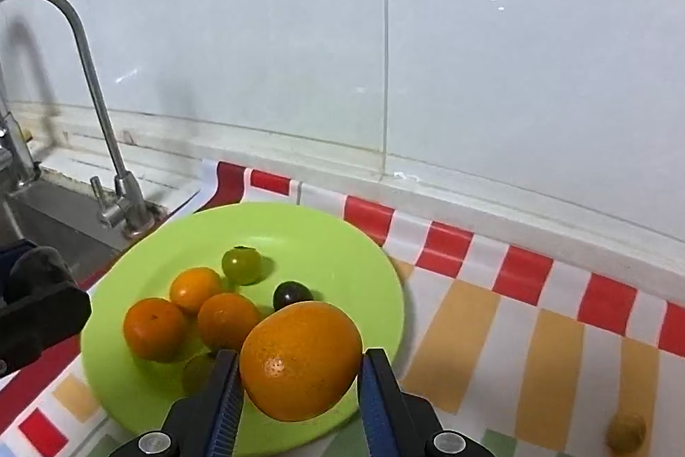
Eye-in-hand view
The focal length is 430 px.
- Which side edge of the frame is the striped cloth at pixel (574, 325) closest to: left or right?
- right
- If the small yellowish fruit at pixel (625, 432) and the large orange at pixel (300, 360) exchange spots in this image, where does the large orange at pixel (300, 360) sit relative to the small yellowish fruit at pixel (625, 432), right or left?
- right
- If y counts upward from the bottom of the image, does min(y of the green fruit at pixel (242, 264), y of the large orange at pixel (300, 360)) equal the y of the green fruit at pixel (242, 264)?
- no
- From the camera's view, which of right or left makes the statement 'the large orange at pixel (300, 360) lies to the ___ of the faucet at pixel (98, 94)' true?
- right
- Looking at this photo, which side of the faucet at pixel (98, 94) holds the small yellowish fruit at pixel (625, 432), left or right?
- right
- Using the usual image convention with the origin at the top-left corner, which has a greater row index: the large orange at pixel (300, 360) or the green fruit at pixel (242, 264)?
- the large orange
